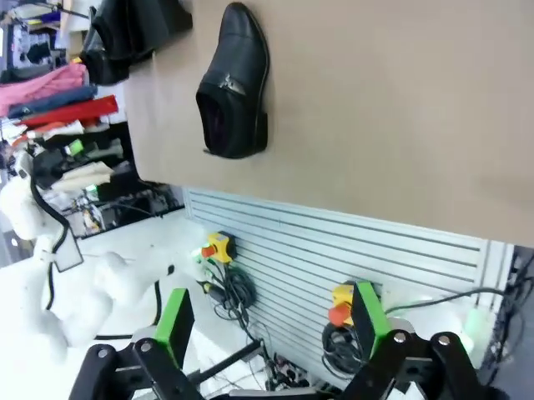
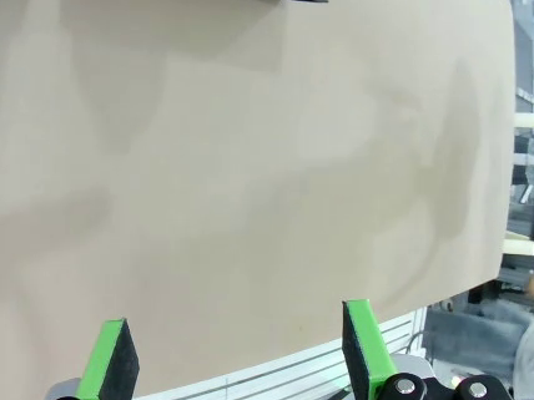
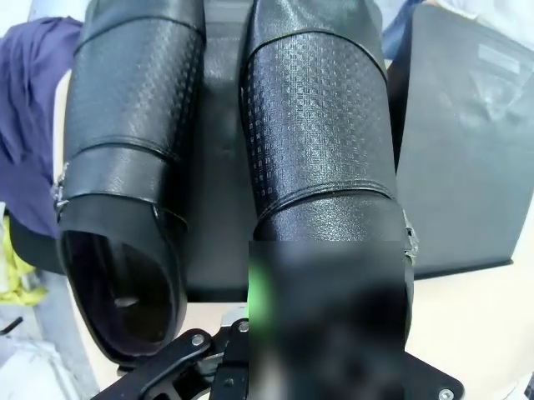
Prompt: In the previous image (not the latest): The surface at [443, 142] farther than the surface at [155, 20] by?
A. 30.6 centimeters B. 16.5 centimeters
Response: A

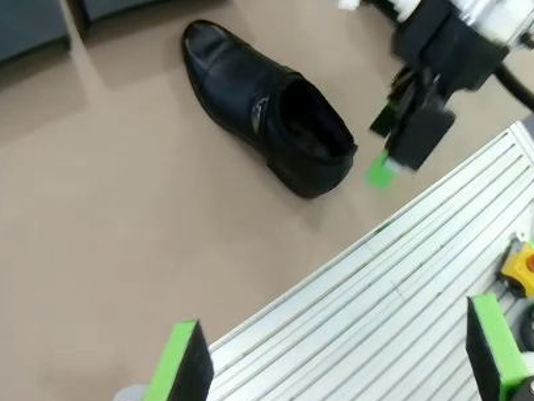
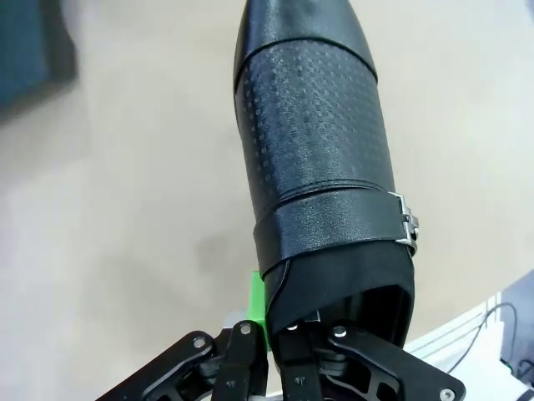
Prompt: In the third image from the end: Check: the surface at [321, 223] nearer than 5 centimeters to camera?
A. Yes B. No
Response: B

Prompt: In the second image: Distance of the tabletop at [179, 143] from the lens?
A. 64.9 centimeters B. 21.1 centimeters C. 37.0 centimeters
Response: C

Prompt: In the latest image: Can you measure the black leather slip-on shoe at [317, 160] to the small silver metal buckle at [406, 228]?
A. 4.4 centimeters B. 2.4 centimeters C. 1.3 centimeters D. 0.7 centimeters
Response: A

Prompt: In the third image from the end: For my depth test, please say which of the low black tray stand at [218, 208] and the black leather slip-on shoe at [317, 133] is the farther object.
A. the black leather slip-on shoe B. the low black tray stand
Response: B

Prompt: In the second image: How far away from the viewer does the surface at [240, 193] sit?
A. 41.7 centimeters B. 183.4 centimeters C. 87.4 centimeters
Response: A

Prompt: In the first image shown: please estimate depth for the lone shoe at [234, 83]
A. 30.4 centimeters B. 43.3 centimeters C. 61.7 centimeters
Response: B

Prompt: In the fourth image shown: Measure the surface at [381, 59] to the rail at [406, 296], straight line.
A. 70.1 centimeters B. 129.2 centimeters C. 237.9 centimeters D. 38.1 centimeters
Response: D

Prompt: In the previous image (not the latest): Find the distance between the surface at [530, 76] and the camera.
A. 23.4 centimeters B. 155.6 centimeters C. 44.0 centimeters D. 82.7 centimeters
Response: D

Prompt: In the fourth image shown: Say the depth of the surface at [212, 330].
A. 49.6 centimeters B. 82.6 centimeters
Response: A

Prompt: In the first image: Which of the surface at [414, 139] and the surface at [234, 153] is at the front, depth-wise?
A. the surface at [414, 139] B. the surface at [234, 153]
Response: A

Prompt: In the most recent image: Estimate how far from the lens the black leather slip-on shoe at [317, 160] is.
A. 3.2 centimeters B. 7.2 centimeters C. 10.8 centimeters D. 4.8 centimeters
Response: C

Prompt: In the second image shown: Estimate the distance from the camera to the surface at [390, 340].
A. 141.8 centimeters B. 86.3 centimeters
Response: B

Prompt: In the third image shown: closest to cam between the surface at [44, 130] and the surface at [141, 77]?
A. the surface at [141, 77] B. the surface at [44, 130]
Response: A

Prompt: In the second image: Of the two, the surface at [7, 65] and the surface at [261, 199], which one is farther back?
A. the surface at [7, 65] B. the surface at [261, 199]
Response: B

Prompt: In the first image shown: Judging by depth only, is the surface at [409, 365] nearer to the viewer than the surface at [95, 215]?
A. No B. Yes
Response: B

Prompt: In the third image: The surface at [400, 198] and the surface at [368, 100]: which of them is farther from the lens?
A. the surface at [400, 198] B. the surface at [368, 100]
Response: A

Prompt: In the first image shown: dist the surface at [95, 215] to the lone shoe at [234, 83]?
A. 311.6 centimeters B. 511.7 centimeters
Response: A

